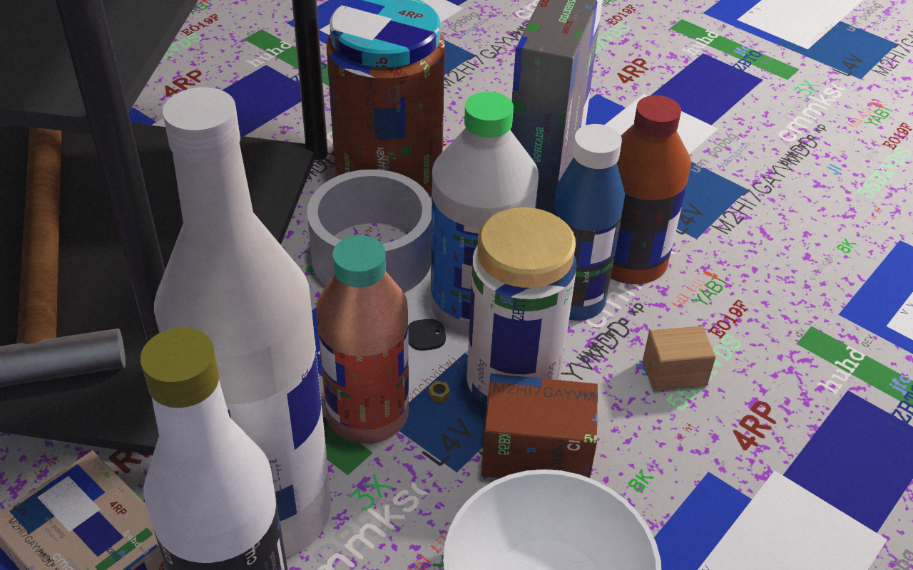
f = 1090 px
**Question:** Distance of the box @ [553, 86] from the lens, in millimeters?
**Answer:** 729 mm

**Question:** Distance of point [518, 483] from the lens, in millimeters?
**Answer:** 650 mm

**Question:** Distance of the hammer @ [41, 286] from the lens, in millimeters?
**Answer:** 751 mm

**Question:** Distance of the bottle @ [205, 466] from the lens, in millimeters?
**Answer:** 483 mm

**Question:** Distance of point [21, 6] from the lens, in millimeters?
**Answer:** 569 mm

